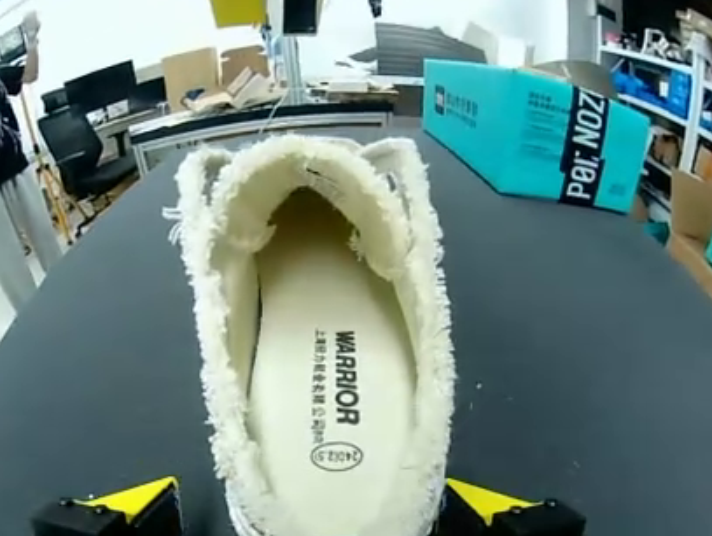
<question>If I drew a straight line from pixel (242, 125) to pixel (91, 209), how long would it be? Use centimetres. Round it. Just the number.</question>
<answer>180</answer>
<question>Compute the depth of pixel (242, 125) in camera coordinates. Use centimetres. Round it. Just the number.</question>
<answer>122</answer>
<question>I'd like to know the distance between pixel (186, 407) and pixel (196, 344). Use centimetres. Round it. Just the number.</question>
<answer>4</answer>
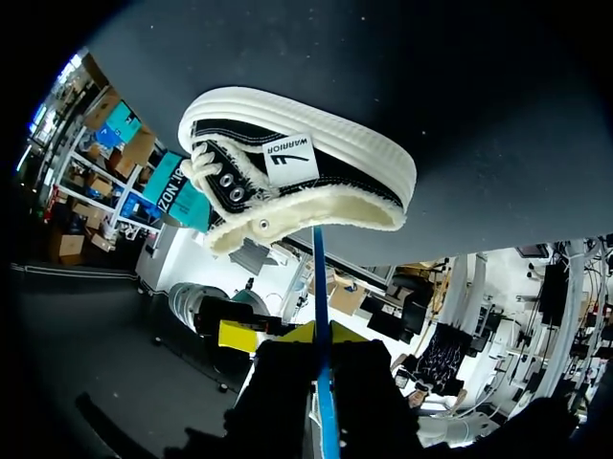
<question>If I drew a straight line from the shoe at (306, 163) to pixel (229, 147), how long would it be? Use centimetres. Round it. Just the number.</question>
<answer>7</answer>
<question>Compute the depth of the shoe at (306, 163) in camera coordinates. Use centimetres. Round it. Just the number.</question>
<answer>13</answer>
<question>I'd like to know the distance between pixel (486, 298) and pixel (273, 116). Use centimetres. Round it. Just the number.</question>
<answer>355</answer>
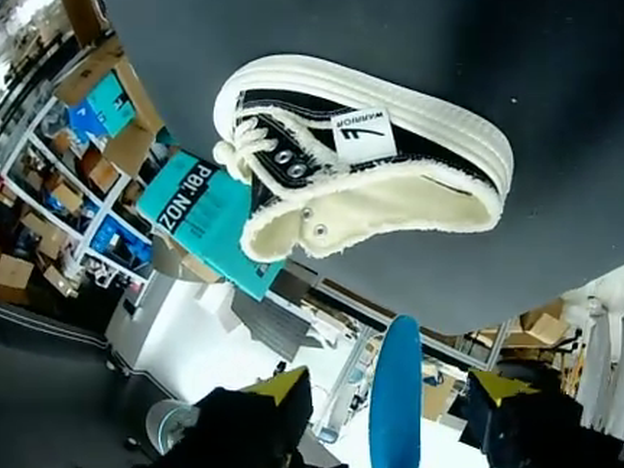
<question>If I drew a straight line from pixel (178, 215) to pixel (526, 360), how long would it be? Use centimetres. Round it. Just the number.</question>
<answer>244</answer>
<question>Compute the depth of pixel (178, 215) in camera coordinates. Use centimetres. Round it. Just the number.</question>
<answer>51</answer>
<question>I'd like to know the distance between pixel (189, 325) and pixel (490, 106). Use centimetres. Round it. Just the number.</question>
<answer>401</answer>
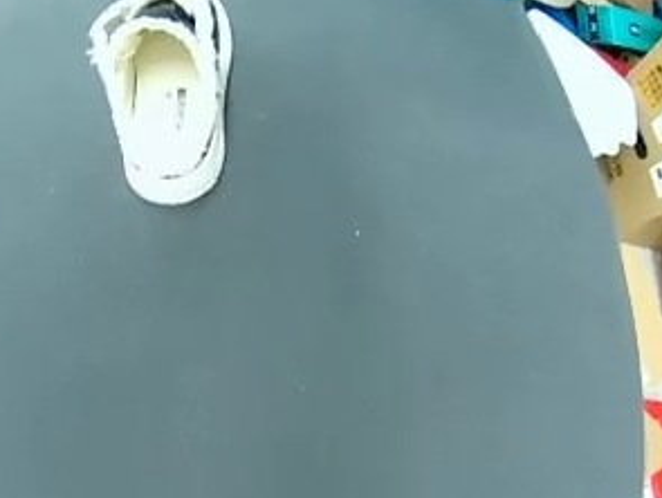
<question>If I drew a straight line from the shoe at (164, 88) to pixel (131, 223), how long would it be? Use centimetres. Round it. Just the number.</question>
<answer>12</answer>
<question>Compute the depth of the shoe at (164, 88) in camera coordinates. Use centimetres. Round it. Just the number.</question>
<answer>37</answer>
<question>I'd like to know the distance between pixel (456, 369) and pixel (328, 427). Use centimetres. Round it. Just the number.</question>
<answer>11</answer>
